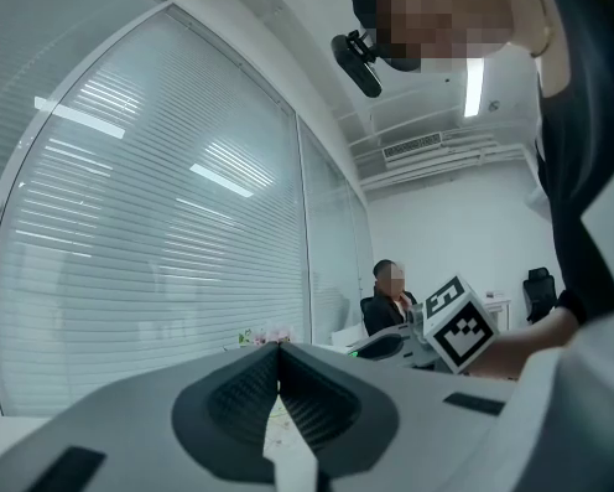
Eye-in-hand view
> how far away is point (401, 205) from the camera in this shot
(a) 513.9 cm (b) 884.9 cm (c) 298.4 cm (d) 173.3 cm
(c) 298.4 cm
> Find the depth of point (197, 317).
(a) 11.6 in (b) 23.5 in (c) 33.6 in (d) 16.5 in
(d) 16.5 in
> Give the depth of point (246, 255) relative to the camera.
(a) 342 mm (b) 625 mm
(b) 625 mm
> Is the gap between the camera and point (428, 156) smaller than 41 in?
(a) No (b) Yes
(a) No
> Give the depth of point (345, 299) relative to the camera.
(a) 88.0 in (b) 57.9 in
(b) 57.9 in
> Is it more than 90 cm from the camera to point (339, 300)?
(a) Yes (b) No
(a) Yes
